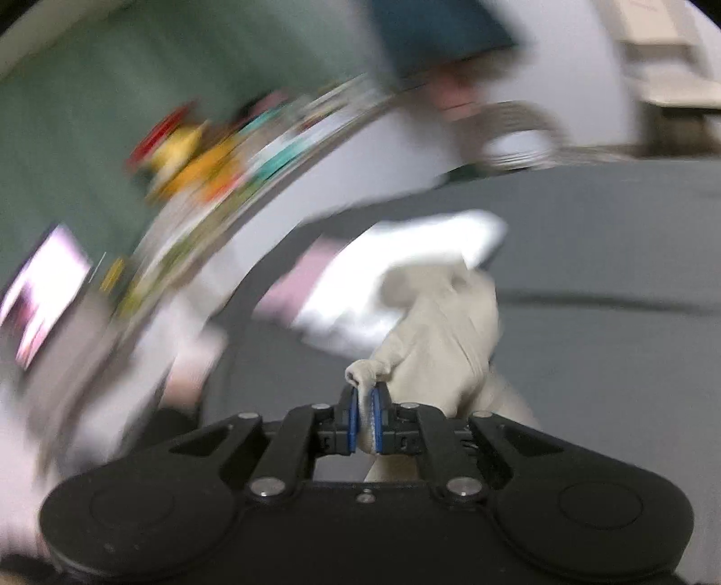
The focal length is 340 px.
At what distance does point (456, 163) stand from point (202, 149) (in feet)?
3.97

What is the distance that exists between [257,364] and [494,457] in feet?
1.57

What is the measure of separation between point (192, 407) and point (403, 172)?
1.20 meters

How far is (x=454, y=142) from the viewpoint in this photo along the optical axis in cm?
149.8

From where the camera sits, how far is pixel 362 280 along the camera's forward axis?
1.412 feet

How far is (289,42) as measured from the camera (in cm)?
104.2

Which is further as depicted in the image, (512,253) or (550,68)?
(550,68)

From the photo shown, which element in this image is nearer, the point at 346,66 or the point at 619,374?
the point at 619,374

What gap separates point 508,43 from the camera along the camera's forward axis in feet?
3.11

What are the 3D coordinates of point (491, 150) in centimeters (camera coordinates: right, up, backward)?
(49.6, 64.6, -117.2)

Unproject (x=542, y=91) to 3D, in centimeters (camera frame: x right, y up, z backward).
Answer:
(79.0, 99.8, -112.5)

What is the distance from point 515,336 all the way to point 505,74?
4.860 ft

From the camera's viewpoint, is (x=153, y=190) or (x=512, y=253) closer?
(x=512, y=253)

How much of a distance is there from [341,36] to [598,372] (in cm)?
140.8

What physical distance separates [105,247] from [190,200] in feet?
1.64

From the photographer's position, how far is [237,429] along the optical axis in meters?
0.08

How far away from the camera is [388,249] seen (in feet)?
1.47

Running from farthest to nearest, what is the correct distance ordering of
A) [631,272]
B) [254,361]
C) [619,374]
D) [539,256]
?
[254,361], [539,256], [631,272], [619,374]

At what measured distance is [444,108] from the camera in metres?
1.36

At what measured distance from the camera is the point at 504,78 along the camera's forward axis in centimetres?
117.0

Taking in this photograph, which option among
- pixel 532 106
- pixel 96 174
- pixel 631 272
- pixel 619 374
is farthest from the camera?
pixel 532 106

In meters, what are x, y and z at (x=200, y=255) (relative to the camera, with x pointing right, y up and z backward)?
(-0.421, 0.143, -0.767)

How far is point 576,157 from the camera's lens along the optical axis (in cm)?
113.8
